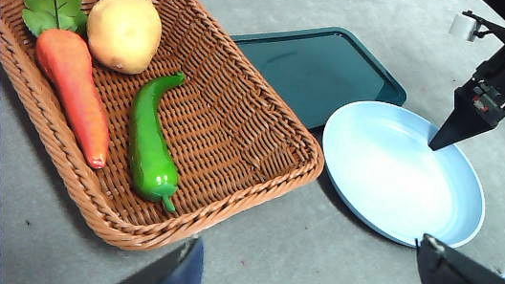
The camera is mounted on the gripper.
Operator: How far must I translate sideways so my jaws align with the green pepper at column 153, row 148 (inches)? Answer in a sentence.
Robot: In the left-right direction, the green pepper at column 153, row 148 is displaced from the claw by 5in left.
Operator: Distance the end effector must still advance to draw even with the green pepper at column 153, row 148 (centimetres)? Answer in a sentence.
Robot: Looking down the gripper's axis, the fingertips are behind the green pepper at column 153, row 148 by 21cm.
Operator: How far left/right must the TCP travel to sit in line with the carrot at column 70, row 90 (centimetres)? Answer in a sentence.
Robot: To be in line with the carrot at column 70, row 90, the fingertips should slide 19cm left.
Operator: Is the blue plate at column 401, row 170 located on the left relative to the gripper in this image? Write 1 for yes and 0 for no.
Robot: 0
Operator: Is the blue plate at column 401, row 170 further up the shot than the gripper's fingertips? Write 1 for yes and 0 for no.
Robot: 1.
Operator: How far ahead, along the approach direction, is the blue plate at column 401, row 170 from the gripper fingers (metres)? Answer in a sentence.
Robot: In the pointing direction, the distance still to close between the jaws and the blue plate at column 401, row 170 is 0.36m.
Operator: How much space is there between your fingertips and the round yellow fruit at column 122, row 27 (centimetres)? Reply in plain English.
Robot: Straight-line range from the fingertips to the round yellow fruit at column 122, row 27: 34cm.
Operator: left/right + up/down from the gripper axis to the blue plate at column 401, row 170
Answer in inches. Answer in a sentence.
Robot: In the gripper's frame, pointing the fingers straight at the blue plate at column 401, row 170 calls for a shift of 4in right and 5in down.
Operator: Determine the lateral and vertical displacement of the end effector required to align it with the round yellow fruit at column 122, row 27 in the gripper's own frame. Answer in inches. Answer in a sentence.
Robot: To line the gripper up with the round yellow fruit at column 122, row 27 in its own frame, it should move 7in left and 2in up.
